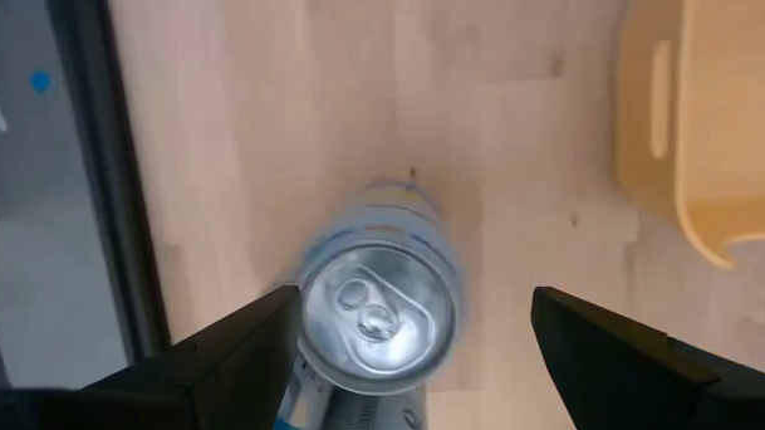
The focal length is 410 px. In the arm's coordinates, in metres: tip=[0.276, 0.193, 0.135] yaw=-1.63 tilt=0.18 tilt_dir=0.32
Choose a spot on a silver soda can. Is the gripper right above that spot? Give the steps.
Silver soda can: at (373, 423)
Where the gripper would land: (425, 279)
Error right in the image ≈ -0.020 m
Error up in the image ≈ -0.071 m
Image right, in the arm's axes = (cos(yaw), sin(yaw)) = (cos(-1.63), sin(-1.63)) = (-0.059, -0.998)
Image up, in the arm's axes = (-sin(yaw), cos(yaw)) = (0.998, -0.059)
Move = error right × image right + error up × image up = -0.020 × (-0.059, -0.998) + (-0.071) × (0.998, -0.059) = (-0.070, 0.024) m
Target = tip + move = (0.276, 0.193) + (-0.070, 0.024) = (0.206, 0.217) m
Length of the move = √((-0.070)² + 0.024²) = 0.074 m
Lined up (within 0.02 m)? 0.074 ≥ 0.02, so no
